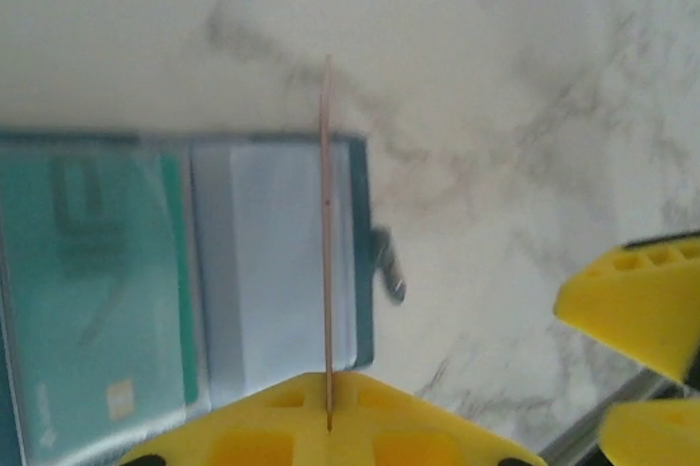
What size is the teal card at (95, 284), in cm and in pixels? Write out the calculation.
Real span ≈ 9.2 cm
Edge pixels: (84, 147), (110, 450)
Apparent span = √((110 - 84)² + (450 - 147)²) = 304 px
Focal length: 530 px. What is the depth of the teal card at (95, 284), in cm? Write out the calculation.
Distance from the camera = focal length × real span / apparent span = 530 × 9.2 / 304 = 16.0 cm
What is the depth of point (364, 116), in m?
0.233
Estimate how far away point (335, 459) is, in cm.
6.4
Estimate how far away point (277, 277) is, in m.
0.196
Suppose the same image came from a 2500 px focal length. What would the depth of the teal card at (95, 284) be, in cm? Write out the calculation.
Distance from the camera = focal length × real span / apparent span = 2500 × 9.2 / 304 = 75.7 cm
